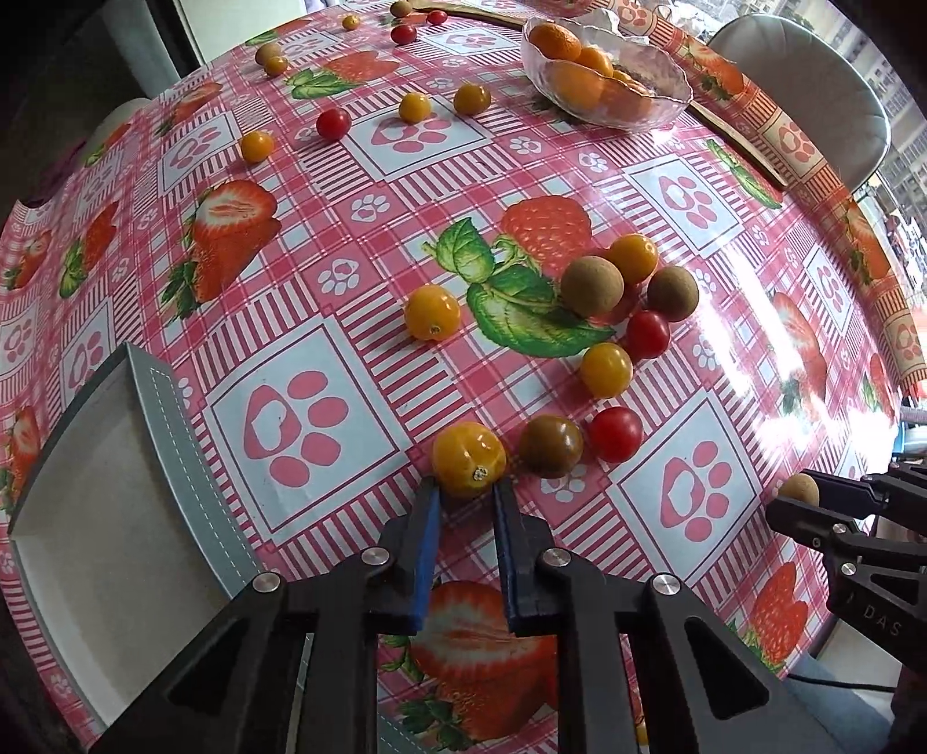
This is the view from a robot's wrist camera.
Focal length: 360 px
object width the yellow cherry tomato ... 1 inch
spatial distance the tablecloth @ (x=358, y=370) to the grey tray @ (x=168, y=441) ... 3 inches
nearer item, the yellow cherry tomato vs the tablecloth ... the yellow cherry tomato
